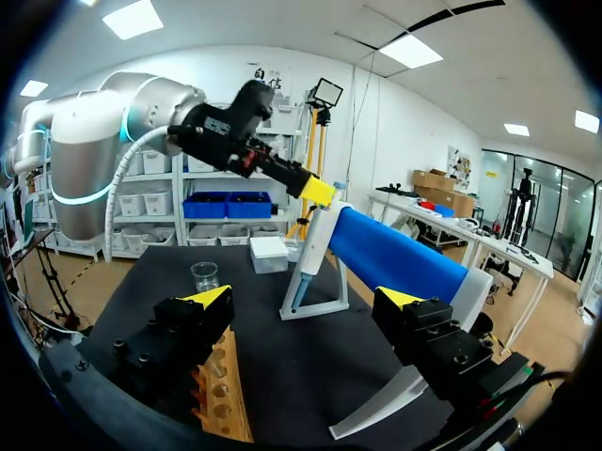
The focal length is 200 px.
Q: What's the spatial distance between the point at 385,114 and the point at 416,114, in feet?
A: 2.5 feet
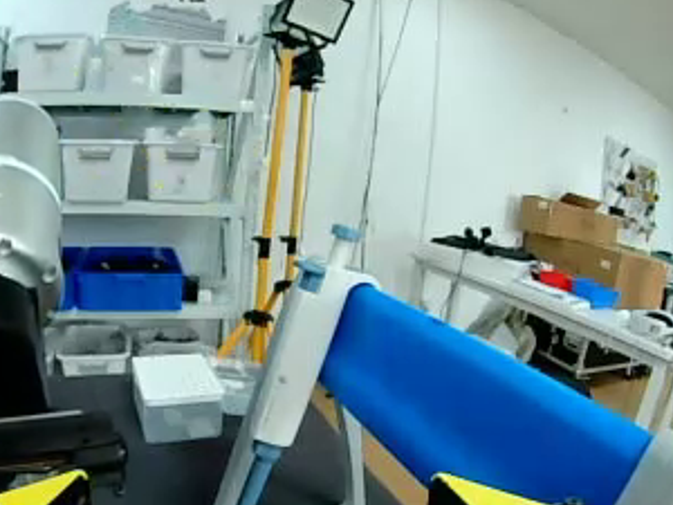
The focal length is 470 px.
Q: What's the spatial distance between the point at 411,97 and the point at 559,117, in feet?
A: 4.8 feet
